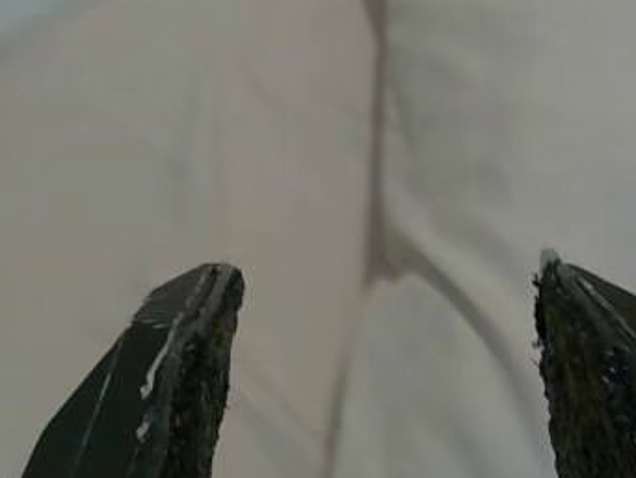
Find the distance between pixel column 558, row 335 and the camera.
Roughly 10.7 centimeters
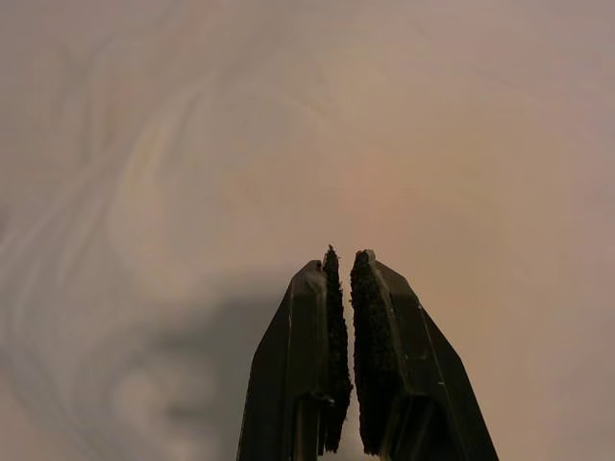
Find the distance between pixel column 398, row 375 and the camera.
Roughly 6.7 centimeters
